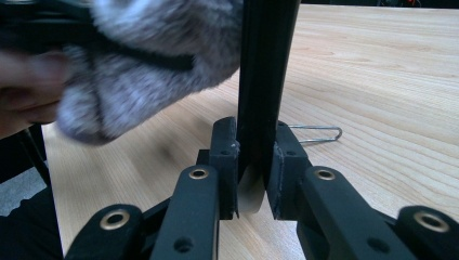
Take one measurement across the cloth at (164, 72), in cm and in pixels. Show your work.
Real size ≈ 7.8 cm
Edges: (73, 72), (234, 72)
Apparent size = 234 - 73 = 161 px
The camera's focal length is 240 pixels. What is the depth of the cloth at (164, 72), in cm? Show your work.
Distance = focal length · real size / apparent size = 240 · 7.8 / 161 = 11.6 cm
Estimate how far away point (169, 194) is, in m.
0.18
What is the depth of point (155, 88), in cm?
11.4
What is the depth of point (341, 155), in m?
0.18
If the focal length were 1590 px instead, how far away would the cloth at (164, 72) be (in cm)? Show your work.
Distance = focal length · real size / apparent size = 1590 · 7.8 / 161 = 77.0 cm
